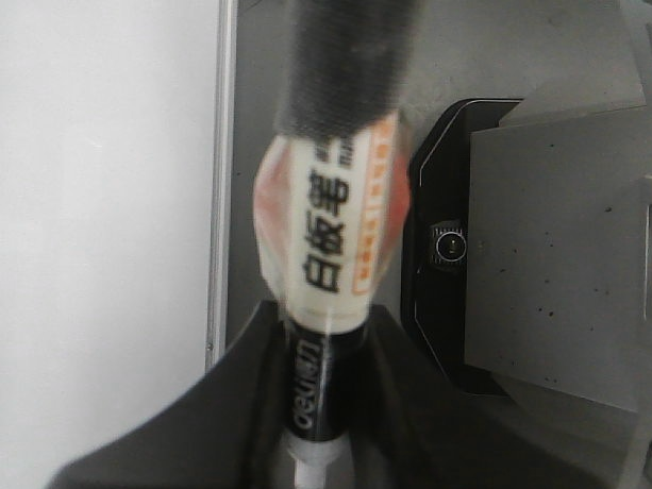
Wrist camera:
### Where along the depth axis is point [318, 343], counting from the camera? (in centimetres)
Approximately 9.9 centimetres.

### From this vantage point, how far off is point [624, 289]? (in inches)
Its depth is about 19.6 inches.

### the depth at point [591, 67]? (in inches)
The depth is 40.6 inches.

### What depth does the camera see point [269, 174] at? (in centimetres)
Roughly 9.3 centimetres.

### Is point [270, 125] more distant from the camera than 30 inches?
yes

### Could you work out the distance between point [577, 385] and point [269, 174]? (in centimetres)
57.0 centimetres

